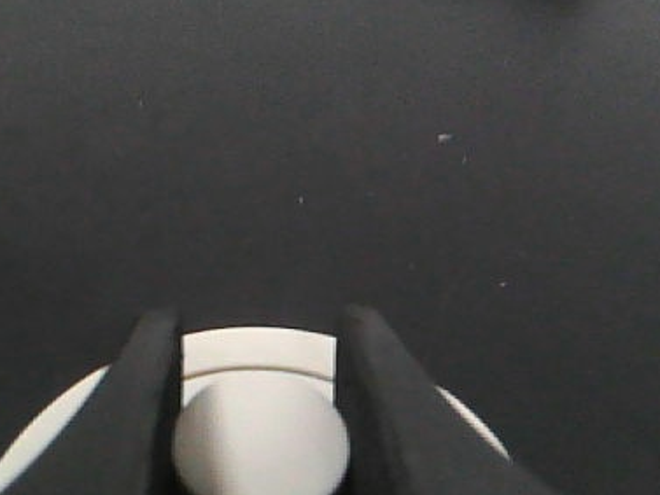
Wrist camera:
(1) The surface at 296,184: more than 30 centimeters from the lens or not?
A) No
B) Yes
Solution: B
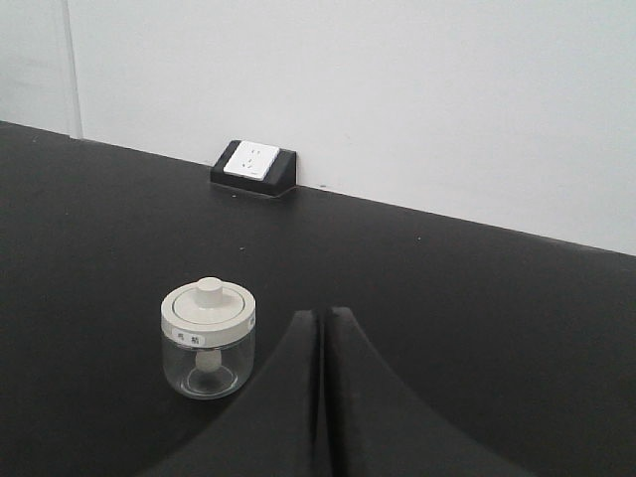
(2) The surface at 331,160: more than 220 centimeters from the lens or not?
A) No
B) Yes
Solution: A
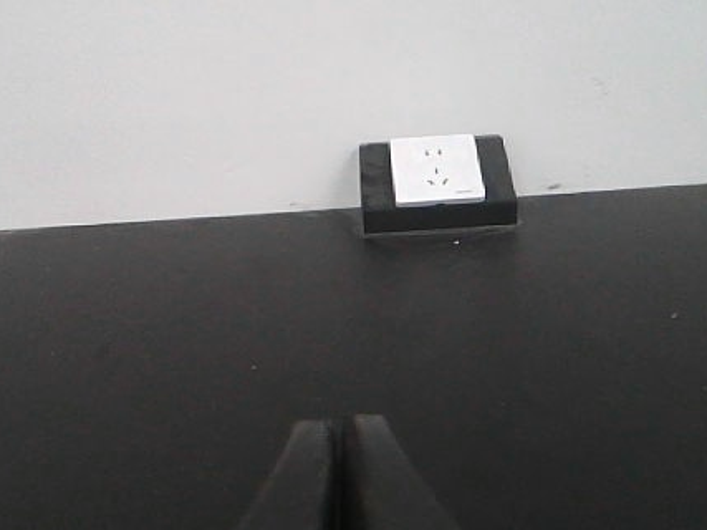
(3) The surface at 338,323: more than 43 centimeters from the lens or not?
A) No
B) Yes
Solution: B
